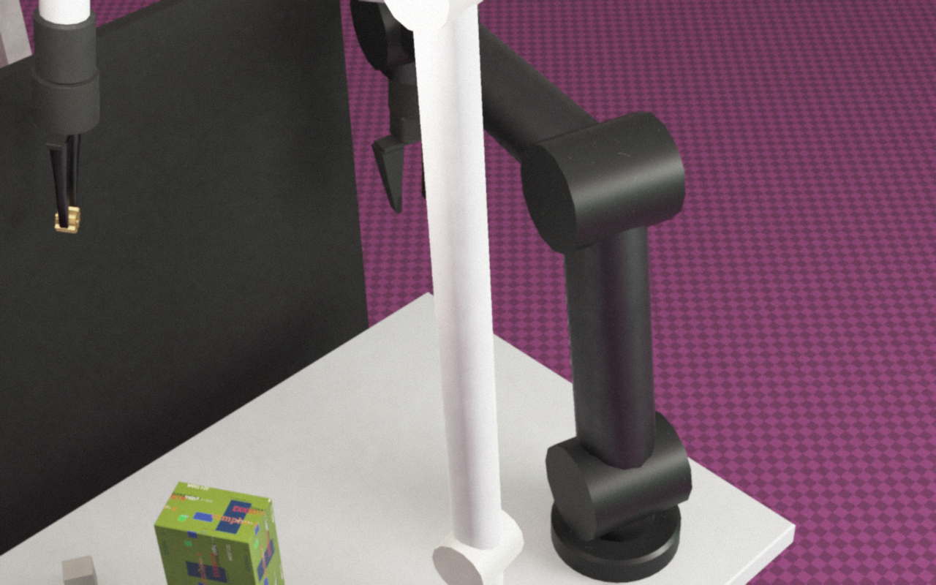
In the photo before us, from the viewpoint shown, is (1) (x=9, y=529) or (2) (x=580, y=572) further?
(1) (x=9, y=529)

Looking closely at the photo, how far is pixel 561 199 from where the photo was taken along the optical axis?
135.5 centimetres

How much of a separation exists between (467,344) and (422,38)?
0.938ft

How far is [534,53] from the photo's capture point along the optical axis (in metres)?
4.076

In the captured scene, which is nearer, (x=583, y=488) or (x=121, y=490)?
(x=583, y=488)

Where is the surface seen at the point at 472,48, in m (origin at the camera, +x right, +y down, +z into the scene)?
(0.003, -0.179, 1.108)

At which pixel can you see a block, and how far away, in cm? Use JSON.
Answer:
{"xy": [79, 571], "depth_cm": 157.1}

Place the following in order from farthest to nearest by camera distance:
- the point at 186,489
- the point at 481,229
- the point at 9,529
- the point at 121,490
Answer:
the point at 9,529, the point at 121,490, the point at 186,489, the point at 481,229

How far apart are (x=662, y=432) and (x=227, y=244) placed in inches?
24.88

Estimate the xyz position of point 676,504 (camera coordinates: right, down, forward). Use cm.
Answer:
(21.7, 22.1, 157.2)

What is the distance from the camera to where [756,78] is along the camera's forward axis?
12.937 feet

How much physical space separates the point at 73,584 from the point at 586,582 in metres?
0.534

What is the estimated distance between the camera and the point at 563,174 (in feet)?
4.379

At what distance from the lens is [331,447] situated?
1.753 m

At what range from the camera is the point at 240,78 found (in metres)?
1.775

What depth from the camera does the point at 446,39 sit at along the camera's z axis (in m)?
1.092

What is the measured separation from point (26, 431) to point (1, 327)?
156 millimetres

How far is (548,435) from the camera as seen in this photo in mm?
1759
